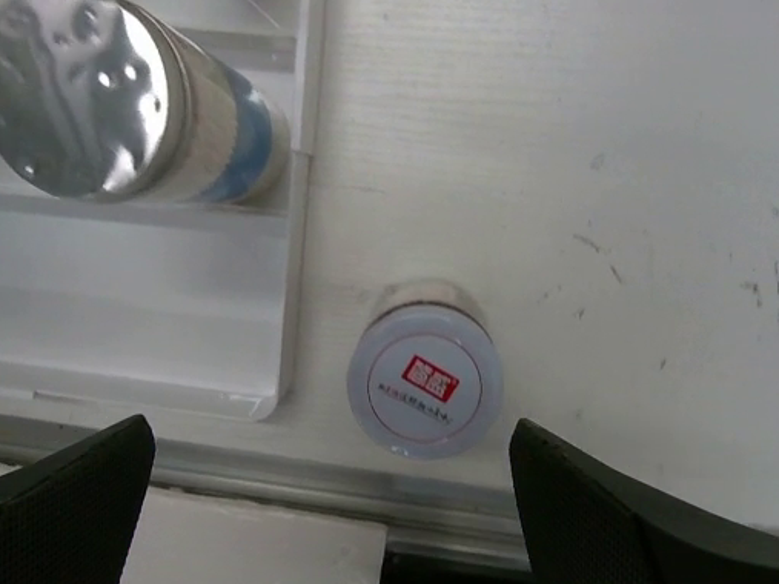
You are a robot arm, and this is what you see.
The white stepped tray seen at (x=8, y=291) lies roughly 0.279 m from the fingertips.
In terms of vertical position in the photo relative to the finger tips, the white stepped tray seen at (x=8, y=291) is further up.
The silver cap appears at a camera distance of 0.161 m.
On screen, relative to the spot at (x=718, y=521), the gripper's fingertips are higher.
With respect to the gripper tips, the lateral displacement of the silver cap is 0.069 m left.
